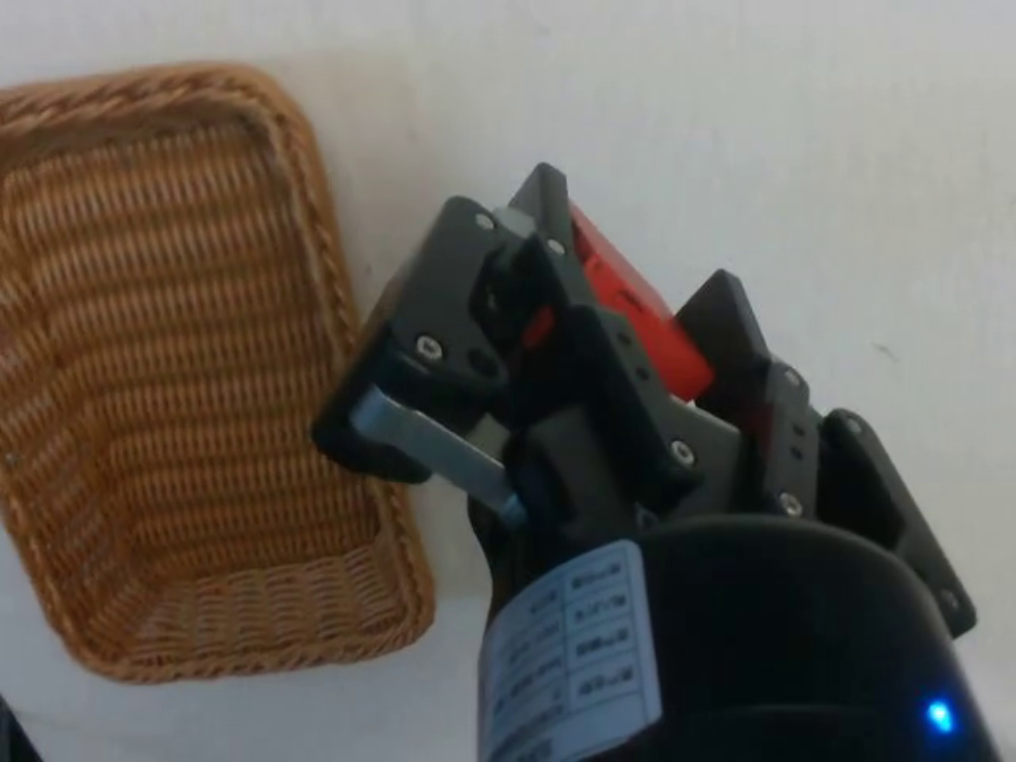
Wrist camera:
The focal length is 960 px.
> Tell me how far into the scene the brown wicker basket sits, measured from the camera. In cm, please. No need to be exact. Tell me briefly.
Maybe 45 centimetres.
